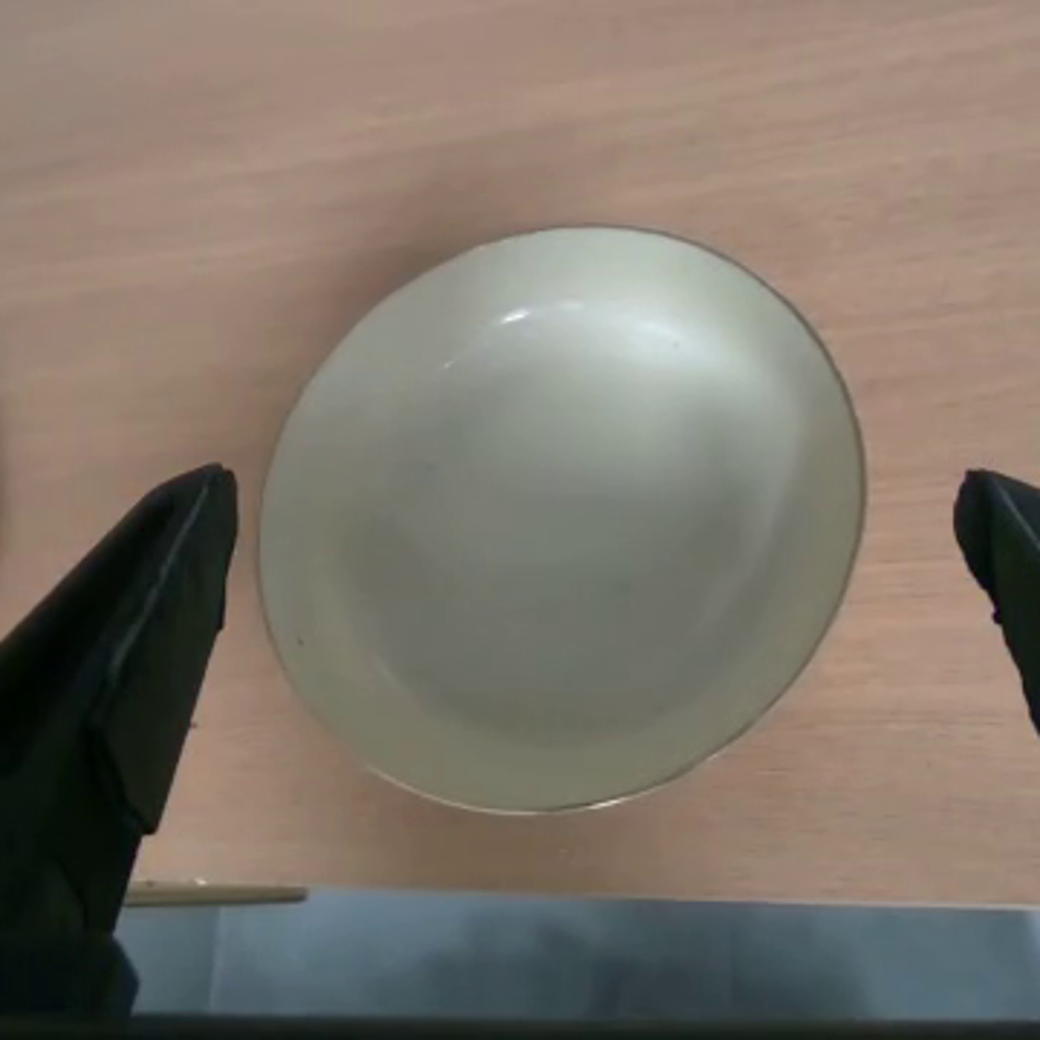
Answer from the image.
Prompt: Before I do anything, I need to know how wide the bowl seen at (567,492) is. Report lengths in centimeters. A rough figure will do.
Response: 14 cm, roughly.

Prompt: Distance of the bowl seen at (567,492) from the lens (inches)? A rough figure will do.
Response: It's 9 in away.

